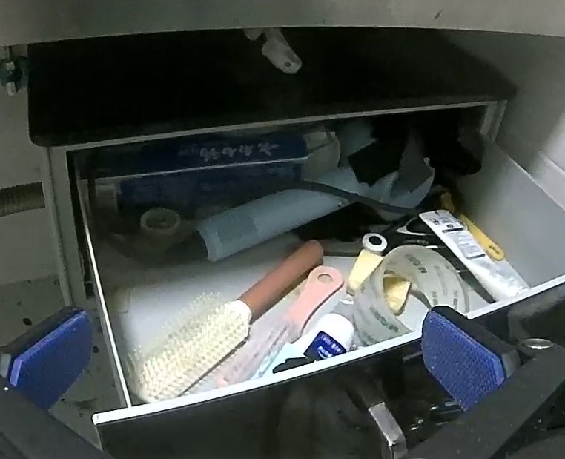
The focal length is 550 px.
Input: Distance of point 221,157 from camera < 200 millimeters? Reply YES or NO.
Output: NO
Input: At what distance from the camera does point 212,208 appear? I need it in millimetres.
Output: 511 millimeters
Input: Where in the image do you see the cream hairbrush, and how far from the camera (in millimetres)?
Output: 197,345, 406 millimeters
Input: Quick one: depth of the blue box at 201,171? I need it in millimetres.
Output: 497 millimeters
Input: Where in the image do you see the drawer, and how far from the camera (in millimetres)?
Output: 549,219, 483 millimeters
